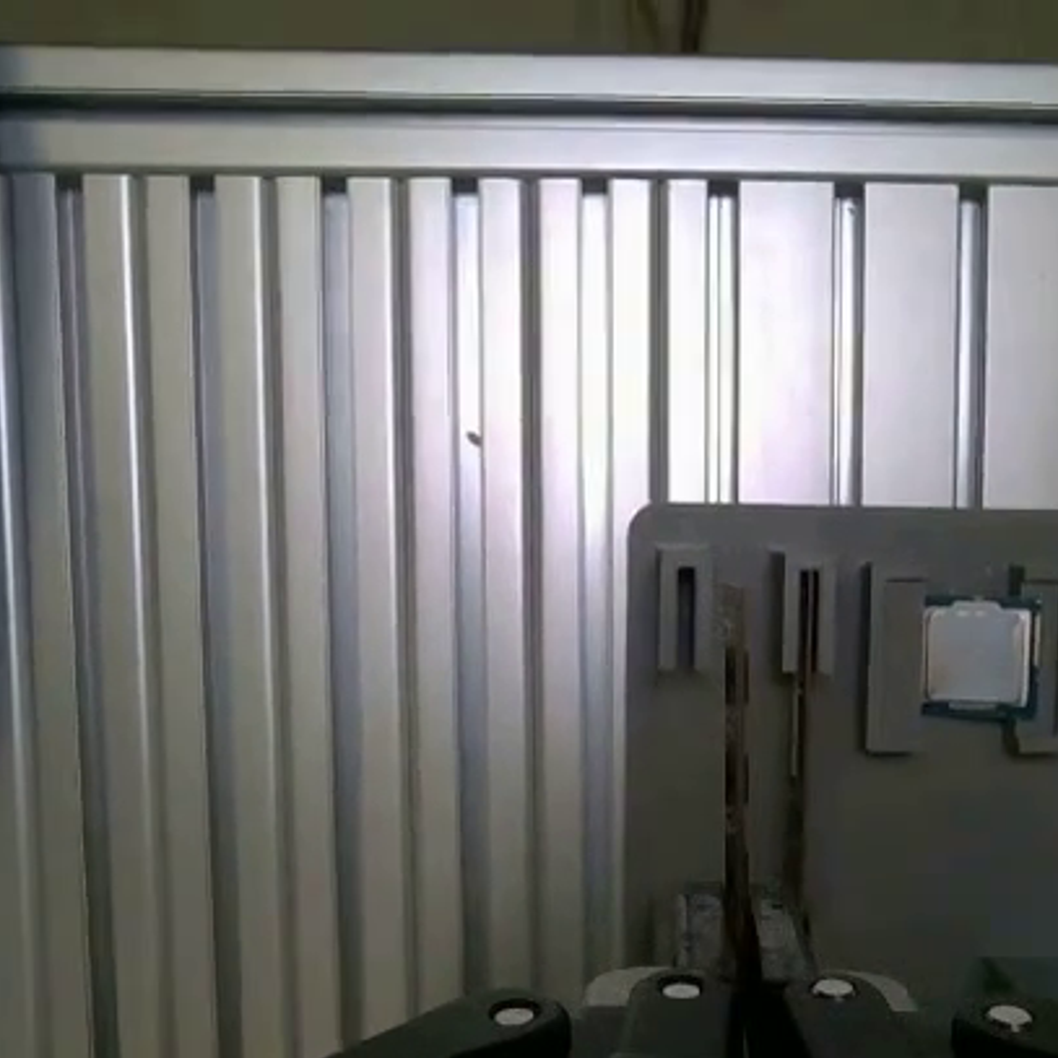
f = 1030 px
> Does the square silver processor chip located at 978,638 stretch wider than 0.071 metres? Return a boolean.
false
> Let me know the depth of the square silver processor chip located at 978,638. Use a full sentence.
The scene depth at the square silver processor chip located at 978,638 is 0.310 metres.
